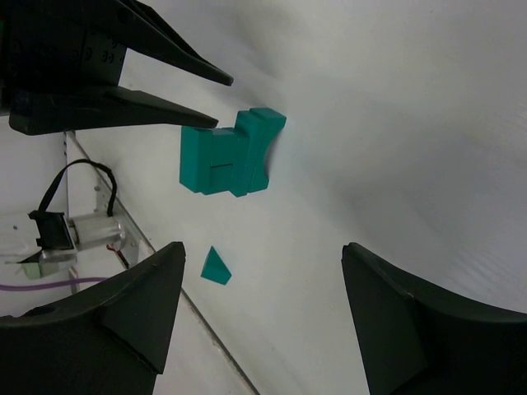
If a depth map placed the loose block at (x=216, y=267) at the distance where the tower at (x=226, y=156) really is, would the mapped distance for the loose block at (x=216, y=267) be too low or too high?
too low
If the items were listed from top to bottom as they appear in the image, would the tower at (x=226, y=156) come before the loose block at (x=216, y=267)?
yes
